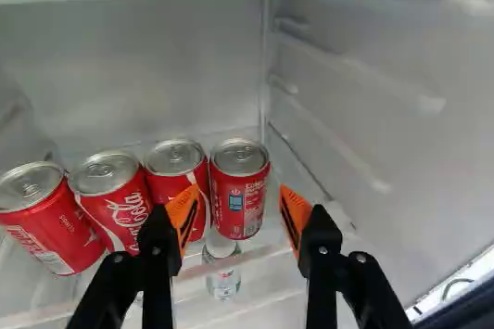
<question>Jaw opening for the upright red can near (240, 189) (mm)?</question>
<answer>The upright red can near (240, 189) has a width of 51 mm.</answer>
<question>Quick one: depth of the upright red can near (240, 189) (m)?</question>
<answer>The camera sees the upright red can near (240, 189) at a depth of 0.193 m.</answer>
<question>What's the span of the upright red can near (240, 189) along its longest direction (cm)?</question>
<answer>In the real world, the longest dimension of the upright red can near (240, 189) is about 11.1 cm.</answer>
